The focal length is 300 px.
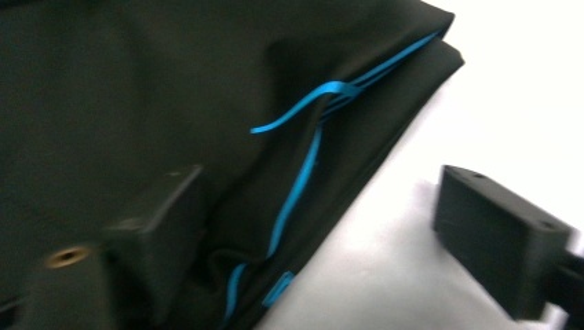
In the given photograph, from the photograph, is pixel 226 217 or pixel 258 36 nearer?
pixel 226 217

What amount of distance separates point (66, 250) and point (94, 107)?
88 millimetres

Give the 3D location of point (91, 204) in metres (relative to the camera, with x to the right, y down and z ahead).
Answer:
(-0.073, 0.015, 0.109)

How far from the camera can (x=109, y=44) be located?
13.7cm

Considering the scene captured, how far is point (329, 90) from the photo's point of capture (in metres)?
0.09

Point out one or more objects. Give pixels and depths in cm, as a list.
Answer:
- cloth (137,88): 12.9 cm

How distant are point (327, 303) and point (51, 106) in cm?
14.2

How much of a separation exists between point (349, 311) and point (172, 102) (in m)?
0.10

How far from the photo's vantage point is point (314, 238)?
0.10 metres

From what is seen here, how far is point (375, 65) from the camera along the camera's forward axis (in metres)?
0.09

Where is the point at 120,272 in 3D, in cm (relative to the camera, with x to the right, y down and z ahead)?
(-3.6, 2.3, 6.2)

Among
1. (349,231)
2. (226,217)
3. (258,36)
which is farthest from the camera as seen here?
(258,36)

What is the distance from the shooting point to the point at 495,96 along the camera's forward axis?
0.12 m

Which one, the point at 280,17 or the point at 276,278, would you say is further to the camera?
the point at 280,17

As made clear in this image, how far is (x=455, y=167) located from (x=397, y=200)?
0.115 feet

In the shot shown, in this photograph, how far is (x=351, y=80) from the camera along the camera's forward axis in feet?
0.30

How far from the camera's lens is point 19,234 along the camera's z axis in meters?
0.11

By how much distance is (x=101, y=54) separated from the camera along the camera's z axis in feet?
0.45
